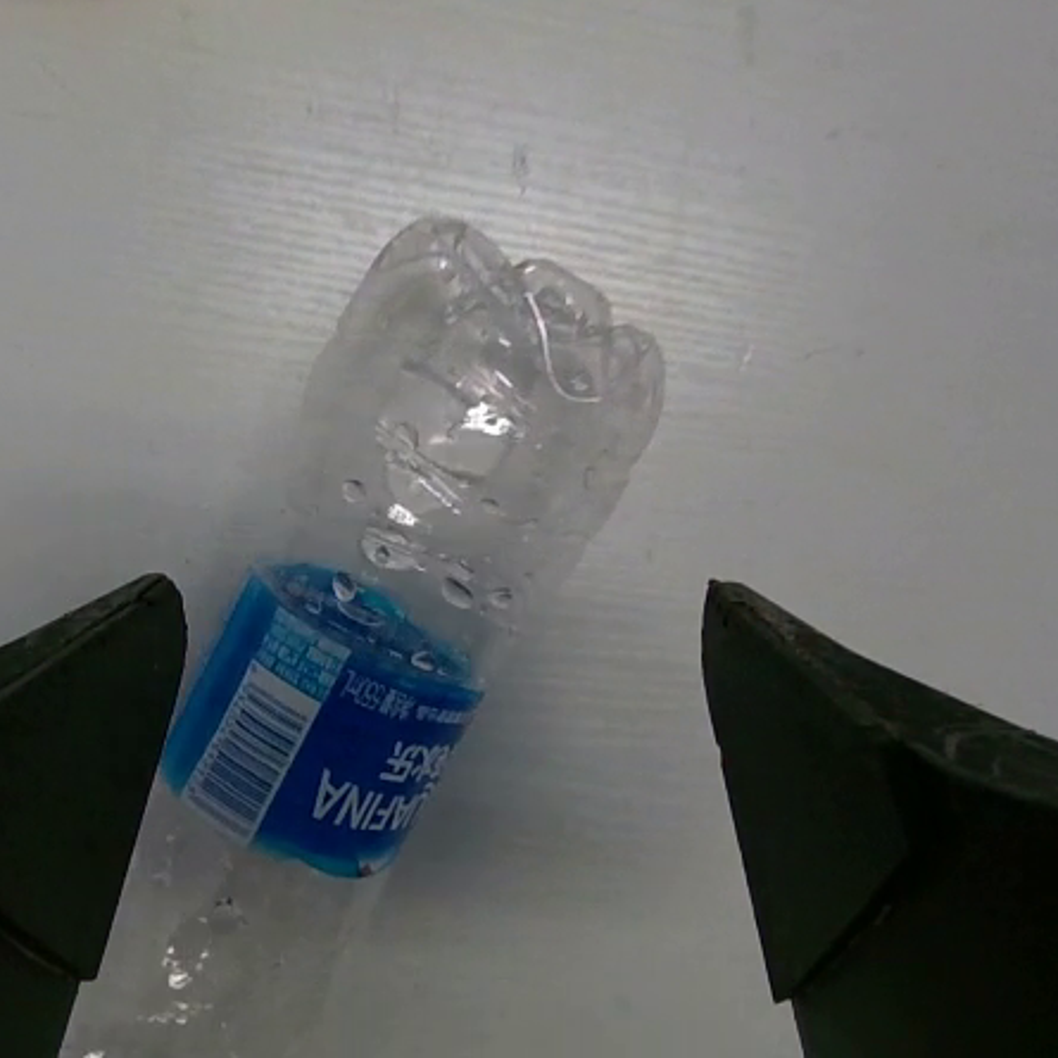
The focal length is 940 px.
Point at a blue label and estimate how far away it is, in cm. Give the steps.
Position in the image: (324, 719)
Opposite edges: (207, 664), (436, 782)
Size in the image = √((436 − 207)² + (782 − 664)²) = 258 px
Physical size ≈ 5.1 cm
Depth = focal length × physical size / size in the image = 940 × 5.1 / 258 = 18.6 cm
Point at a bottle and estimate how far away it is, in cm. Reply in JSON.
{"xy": [481, 405], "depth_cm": 22.9}
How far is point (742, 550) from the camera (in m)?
0.24
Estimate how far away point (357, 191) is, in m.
0.22
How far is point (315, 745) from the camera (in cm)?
17.0
